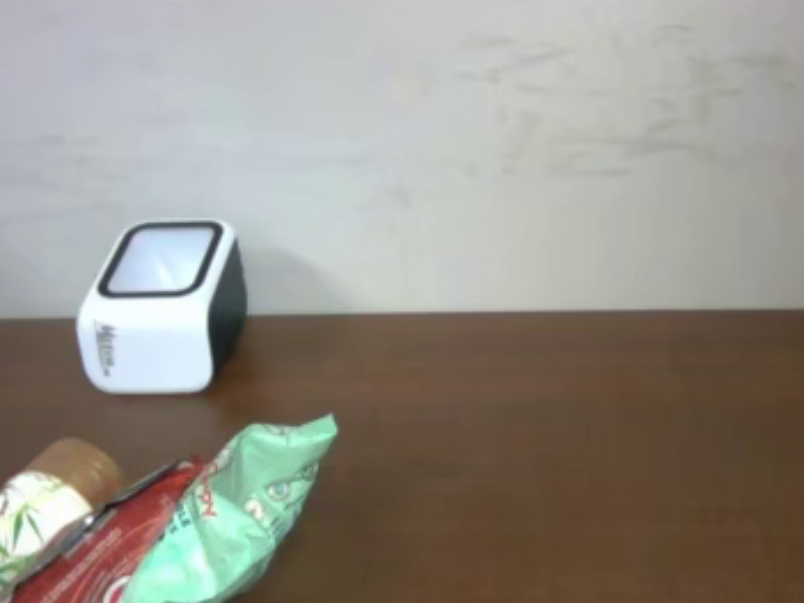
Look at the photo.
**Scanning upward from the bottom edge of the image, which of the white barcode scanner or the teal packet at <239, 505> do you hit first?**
the teal packet

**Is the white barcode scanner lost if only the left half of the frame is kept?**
no

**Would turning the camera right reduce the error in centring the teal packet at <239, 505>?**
no

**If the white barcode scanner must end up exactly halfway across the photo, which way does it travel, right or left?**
right

